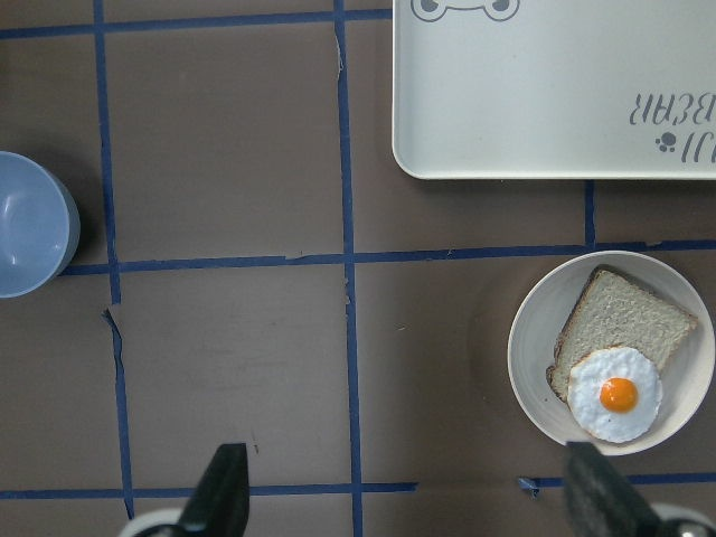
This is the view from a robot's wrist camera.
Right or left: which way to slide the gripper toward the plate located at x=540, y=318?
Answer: Right.
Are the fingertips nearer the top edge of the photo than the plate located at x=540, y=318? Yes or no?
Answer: No.
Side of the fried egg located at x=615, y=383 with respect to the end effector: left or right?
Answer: Right.
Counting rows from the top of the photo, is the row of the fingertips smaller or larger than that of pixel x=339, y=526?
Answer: Smaller.
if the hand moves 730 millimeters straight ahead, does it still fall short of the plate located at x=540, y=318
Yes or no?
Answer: No.
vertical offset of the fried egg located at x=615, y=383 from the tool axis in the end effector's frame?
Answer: 85 millimeters down.
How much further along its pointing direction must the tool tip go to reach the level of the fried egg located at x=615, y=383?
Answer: Roughly 321 millimeters.
